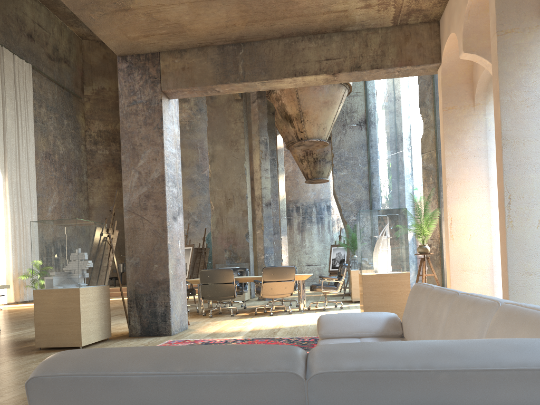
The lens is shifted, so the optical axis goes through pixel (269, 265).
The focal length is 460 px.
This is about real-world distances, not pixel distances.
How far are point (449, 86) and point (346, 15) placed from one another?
5.12 feet

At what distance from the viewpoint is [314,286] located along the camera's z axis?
8880 mm

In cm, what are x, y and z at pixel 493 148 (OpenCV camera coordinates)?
(1214, -633, 2514)

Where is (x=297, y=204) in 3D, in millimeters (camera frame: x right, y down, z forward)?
(1162, -2553, 19455)

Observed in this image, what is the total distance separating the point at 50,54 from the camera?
18554mm

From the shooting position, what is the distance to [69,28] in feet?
65.6

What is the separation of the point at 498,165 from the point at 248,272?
692 cm

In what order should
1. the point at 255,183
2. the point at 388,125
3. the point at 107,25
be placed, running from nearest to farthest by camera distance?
the point at 107,25, the point at 255,183, the point at 388,125

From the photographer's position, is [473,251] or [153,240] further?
[153,240]

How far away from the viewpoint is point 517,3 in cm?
390

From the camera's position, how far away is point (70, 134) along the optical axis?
19.8 metres

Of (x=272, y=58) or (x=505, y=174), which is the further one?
(x=272, y=58)

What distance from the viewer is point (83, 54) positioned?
21.0 m

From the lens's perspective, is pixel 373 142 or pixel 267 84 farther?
pixel 373 142

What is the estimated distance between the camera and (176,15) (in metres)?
5.40

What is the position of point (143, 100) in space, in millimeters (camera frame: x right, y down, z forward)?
(-1727, -2236, 6311)

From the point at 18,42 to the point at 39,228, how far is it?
98.5 feet

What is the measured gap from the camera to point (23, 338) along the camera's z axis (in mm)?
6639

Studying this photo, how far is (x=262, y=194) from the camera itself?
12.2 metres

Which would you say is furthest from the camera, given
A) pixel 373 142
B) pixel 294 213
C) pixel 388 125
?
pixel 388 125

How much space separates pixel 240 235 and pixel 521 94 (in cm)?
979

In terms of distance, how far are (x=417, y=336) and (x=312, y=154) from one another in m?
12.8

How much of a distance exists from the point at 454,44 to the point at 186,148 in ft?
52.4
